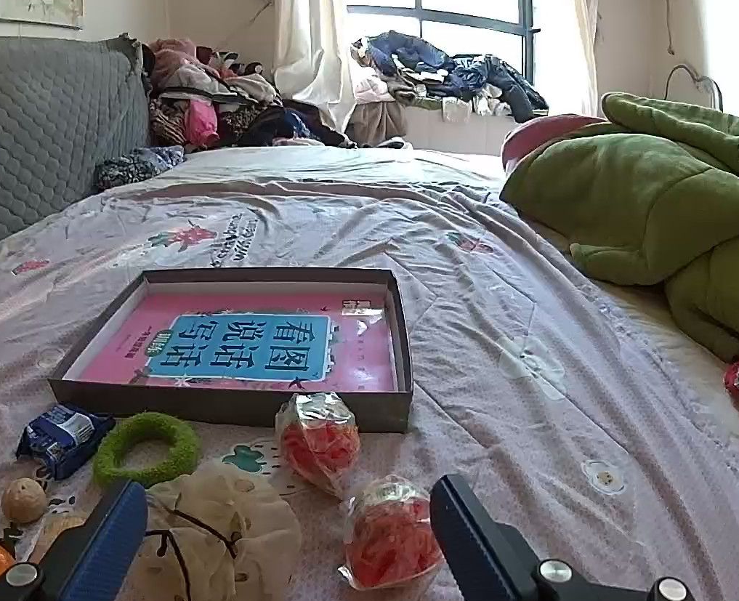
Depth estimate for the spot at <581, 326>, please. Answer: 0.469 metres
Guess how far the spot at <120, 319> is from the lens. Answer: 0.433 metres
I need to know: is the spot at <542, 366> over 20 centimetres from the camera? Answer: Yep
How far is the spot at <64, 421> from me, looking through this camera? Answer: 0.269 metres
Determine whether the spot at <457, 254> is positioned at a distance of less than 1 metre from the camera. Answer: Yep
